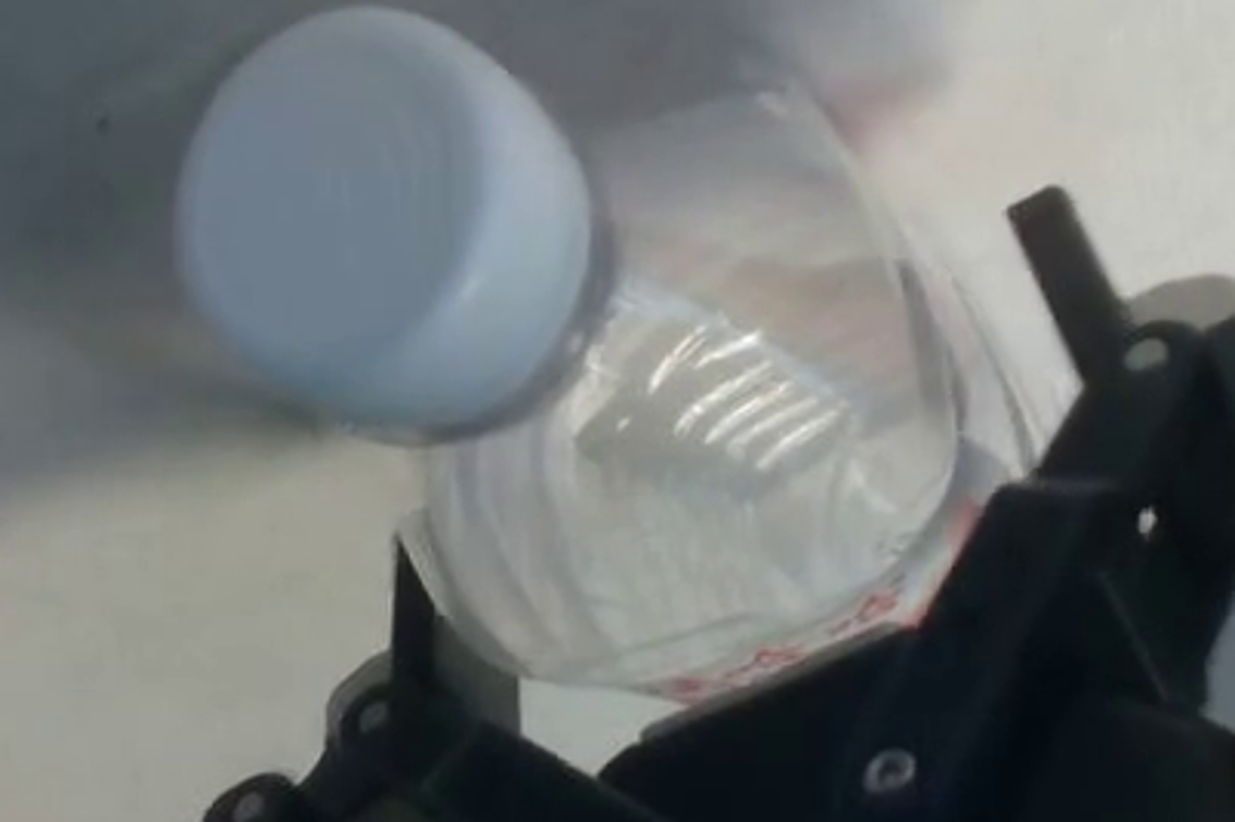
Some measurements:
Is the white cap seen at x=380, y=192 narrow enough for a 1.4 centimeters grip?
No.
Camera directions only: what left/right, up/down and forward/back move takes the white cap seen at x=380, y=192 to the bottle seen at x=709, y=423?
3.1 centimeters right, 1.2 centimeters down, 5.0 centimeters forward.
